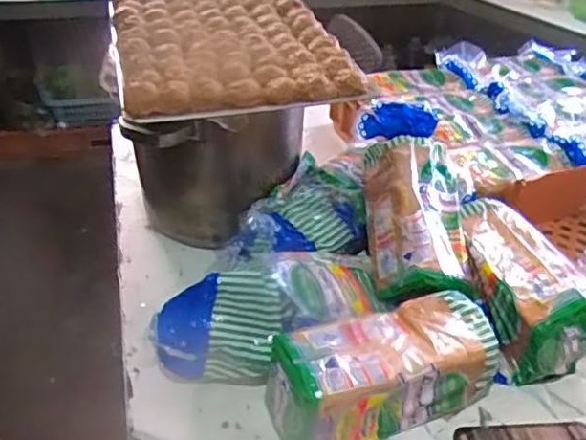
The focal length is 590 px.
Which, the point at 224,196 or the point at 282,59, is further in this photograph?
the point at 224,196

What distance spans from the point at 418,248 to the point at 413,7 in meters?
2.097

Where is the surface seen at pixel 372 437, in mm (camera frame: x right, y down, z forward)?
(94, 259, 696)

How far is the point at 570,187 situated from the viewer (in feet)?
3.366

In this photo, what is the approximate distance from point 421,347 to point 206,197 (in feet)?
1.389

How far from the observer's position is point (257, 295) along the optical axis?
727 millimetres

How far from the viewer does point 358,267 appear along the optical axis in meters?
0.862

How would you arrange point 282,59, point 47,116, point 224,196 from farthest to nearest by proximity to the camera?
point 47,116
point 224,196
point 282,59

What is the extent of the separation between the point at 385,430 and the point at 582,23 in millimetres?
2178

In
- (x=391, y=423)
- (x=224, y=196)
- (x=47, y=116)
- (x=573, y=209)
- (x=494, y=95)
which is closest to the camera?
(x=391, y=423)

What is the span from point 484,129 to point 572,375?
51.5 centimetres

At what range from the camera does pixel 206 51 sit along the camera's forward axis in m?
0.859

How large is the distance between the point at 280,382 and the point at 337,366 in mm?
77

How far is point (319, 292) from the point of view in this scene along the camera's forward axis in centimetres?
77.6

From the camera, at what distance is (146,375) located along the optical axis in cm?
77.4

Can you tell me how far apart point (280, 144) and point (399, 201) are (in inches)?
7.75

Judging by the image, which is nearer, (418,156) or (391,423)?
(391,423)

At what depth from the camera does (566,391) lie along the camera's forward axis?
2.586 ft

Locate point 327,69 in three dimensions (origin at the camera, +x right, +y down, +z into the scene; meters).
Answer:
(0.048, -0.209, 0.814)

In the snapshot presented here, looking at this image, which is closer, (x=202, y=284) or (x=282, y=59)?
(x=202, y=284)

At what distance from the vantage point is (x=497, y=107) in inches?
47.07

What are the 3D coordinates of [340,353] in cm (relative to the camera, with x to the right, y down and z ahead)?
(5.4, 15.1, 66.1)

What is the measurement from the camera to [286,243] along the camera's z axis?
84.5cm
